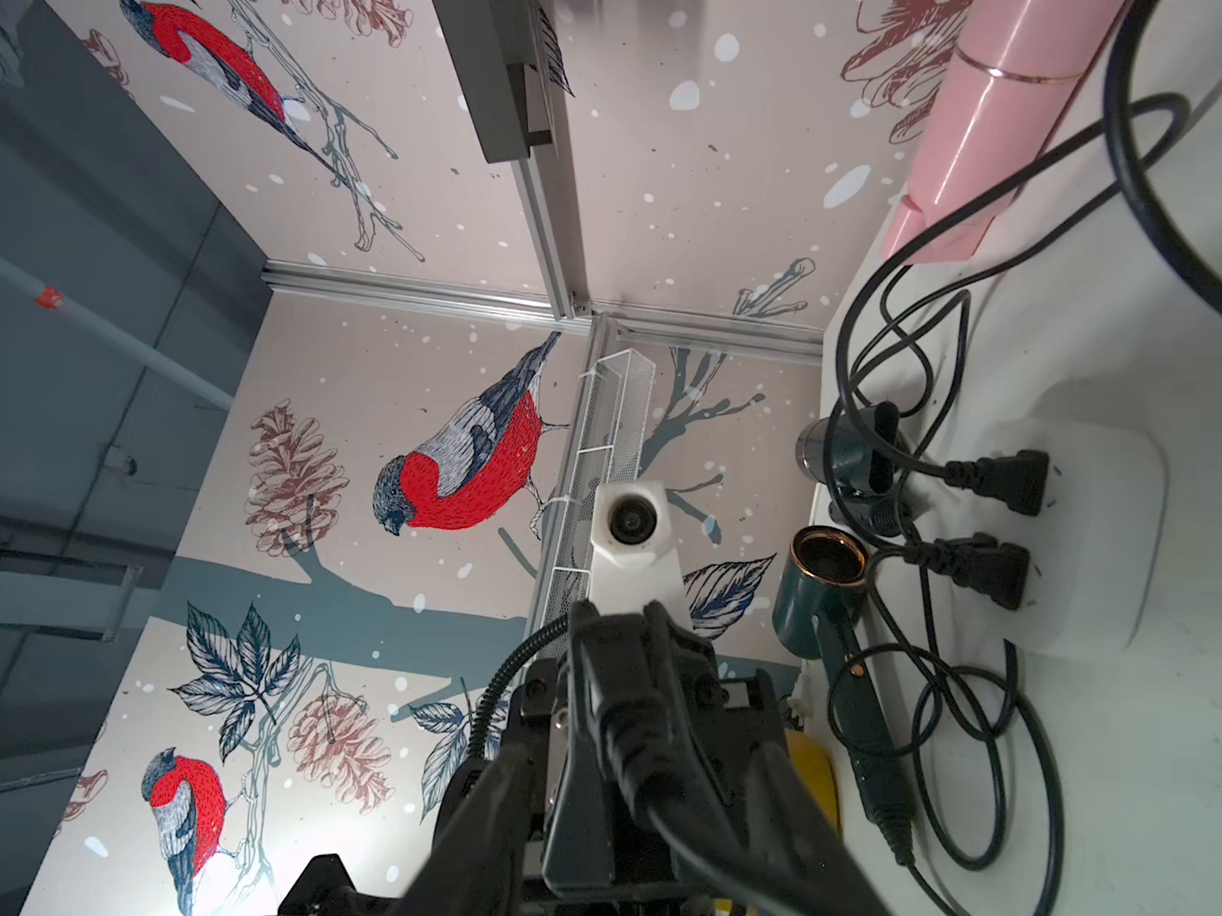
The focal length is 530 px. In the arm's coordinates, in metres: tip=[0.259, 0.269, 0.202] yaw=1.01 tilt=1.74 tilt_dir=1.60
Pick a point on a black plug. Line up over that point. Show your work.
Black plug: at (1006, 478)
Going straight down, the gripper lands at: (640, 771)
Error right in the image ≈ 0.146 m
Error up in the image ≈ 0.101 m
Image right, in the arm's axes = (cos(yaw), sin(yaw)) = (cos(1.01), sin(1.01)) = (0.532, 0.847)
Image up, in the arm's axes = (-sin(yaw), cos(yaw)) = (-0.847, 0.532)
Move = error right × image right + error up × image up = 0.146 × (0.532, 0.847) + 0.101 × (-0.847, 0.532) = (-0.008, 0.177) m
Goal = tip + move = (0.259, 0.269) + (-0.008, 0.177) = (0.251, 0.446) m
Length of the move = √((-0.008)² + 0.177²) = 0.177 m
Lined up to begin with (within 0.02 m)? 0.177 ≥ 0.02, so no
